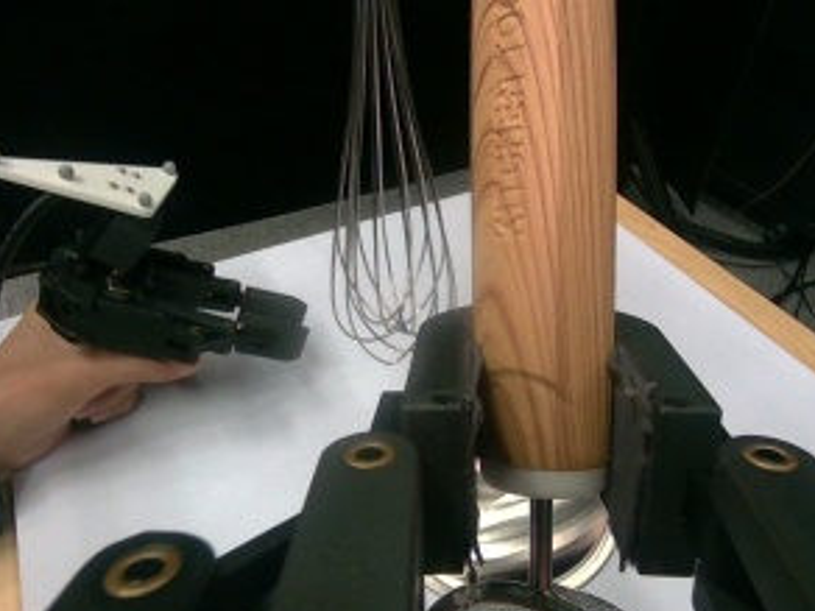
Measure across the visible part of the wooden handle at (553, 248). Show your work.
Physical size ≈ 2.0 cm
Opposite edges: (475, 248), (612, 248)
Apparent size = 612 − 475 = 137 px
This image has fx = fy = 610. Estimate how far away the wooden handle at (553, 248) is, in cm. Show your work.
Depth = focal length × physical size / apparent size = 610 × 2.0 / 137 = 8.9 cm
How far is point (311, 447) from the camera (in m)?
0.376
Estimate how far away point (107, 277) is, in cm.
32.2
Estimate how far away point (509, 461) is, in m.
0.092
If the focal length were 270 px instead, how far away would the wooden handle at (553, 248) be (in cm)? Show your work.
Depth = focal length × physical size / apparent size = 270 × 2.0 / 137 = 3.9 cm
